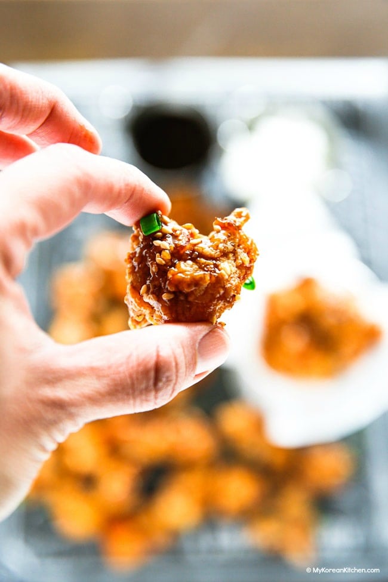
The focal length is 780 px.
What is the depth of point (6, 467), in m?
0.256
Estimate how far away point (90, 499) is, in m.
0.493
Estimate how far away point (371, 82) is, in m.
0.577
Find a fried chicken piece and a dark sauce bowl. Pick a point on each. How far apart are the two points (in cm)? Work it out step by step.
Fried chicken piece: at (187, 270), depth ≈ 27.8 cm
Dark sauce bowl: at (171, 136), depth ≈ 51.3 cm
Offset in the image plane ≈ 9.6 cm
Depth offset = 51.3 - 27.8 = 23.5 cm
Straight-line distance = sqrt(offset in the image plane^2 + depth offset^2) = sqrt(9.6^2 + 23.5^2) = 25.4 cm
